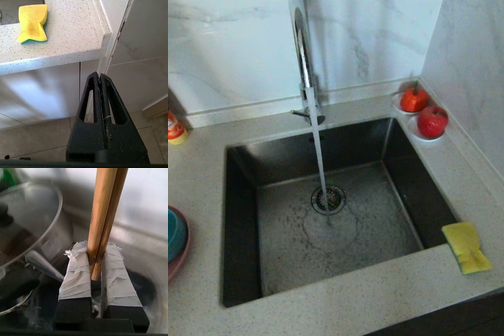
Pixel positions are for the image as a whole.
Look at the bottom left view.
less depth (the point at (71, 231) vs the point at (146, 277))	point at (146, 277)
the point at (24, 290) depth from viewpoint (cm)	20
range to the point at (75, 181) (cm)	35
